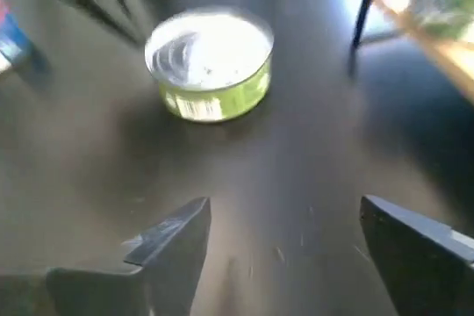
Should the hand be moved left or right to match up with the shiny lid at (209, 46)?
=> Left, judging by the image.
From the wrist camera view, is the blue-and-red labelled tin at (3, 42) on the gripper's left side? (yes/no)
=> Yes.
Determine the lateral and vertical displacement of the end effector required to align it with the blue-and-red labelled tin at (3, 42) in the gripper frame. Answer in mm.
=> The gripper should go 221 millimeters to the left and 64 millimeters up.
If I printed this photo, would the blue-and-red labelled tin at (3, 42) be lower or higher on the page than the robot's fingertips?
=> In the photo, the blue-and-red labelled tin at (3, 42) appears higher than the robot's fingertips.
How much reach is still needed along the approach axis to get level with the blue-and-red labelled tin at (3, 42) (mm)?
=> Approximately 151 millimeters.
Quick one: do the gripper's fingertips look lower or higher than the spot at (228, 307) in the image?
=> The gripper's fingertips are higher in the image.
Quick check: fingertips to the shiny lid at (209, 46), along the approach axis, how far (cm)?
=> Roughly 11.8 centimeters ahead of the tips.
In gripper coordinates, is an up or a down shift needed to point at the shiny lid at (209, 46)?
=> In the gripper's frame, pointing straight at the shiny lid at (209, 46) requires the gripper to move up.
